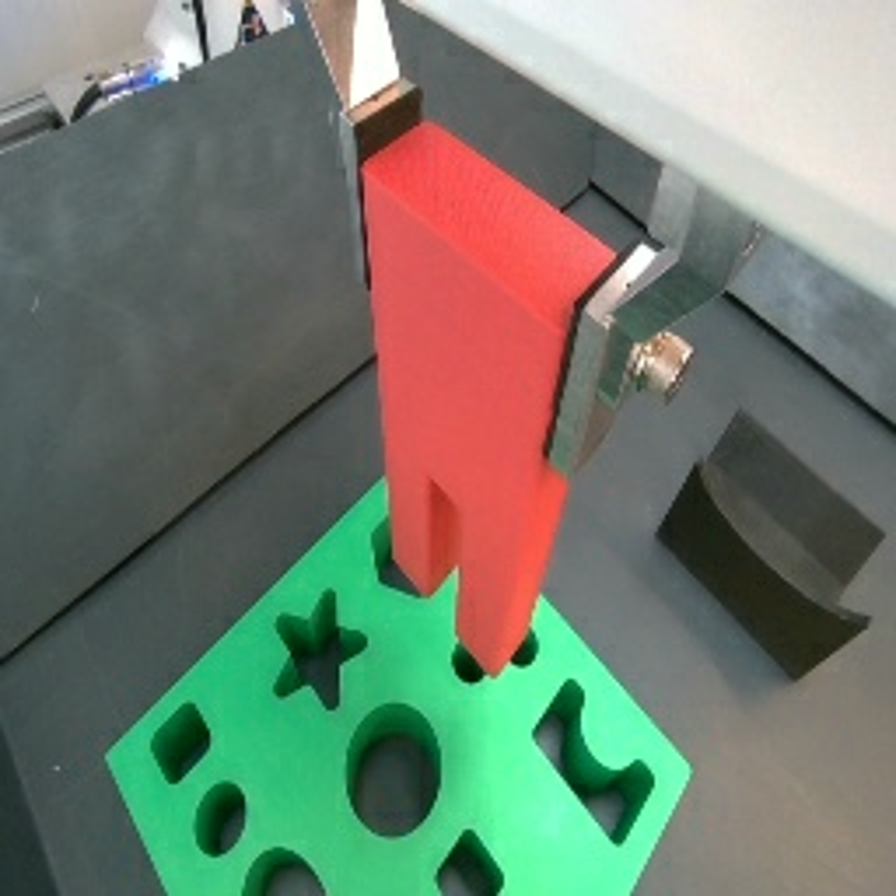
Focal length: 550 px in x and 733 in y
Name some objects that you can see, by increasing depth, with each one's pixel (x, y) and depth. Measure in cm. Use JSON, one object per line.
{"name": "green shape sorter board", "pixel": [554, 782], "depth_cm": 29.5}
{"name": "black curved block", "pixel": [761, 530], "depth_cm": 42.4}

